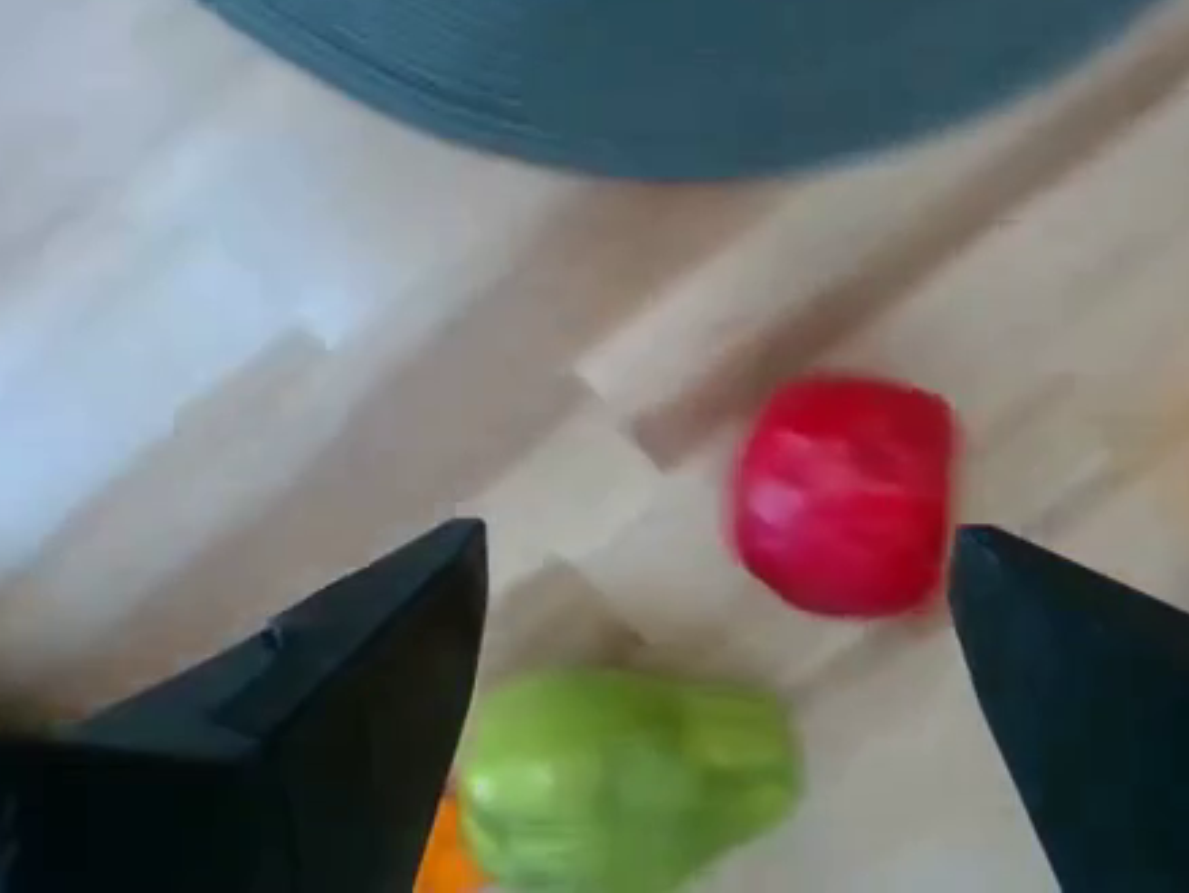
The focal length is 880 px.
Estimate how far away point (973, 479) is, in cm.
27.3
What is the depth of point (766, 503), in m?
0.22
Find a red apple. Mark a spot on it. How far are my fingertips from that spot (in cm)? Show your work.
Where the fingertips would meet: at (739, 565), depth ≈ 11.0 cm
Red apple: at (842, 492), depth ≈ 21.0 cm
Forward = object depth - fingertip depth = 21.0 - 11.0 = 10.0 cm
Right of the fingertips ≈ 3.4 cm
Down from the fingertips ≈ 0.0 cm
Distance = √(forward² + right² + down²) = √(10.0² + 3.4² + 0.0²) = 10.6 cm
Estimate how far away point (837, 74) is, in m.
0.22
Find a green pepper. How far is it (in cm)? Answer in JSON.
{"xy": [628, 772], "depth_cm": 23.8}
